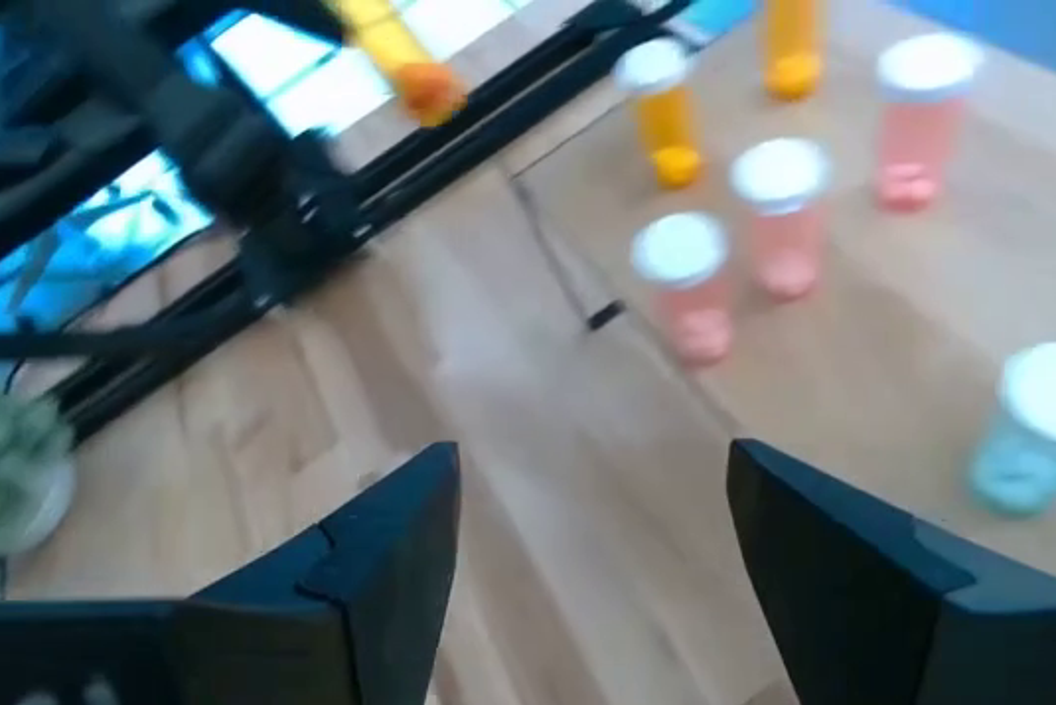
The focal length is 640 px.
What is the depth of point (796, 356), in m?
0.236
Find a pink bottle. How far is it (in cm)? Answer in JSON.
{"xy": [778, 176], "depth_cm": 20.4}
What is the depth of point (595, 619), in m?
0.356
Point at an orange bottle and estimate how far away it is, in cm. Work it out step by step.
Position in the image: (792, 56)
Endpoints: (766, 50), (820, 50)
Size in the image = 820 - 766 = 54 px
Actual size: about 2.4 cm
Distance from the camera = focal length * actual size / size in the image = 640 * 2.4 / 54 = 28.4 cm
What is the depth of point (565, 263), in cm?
49.4
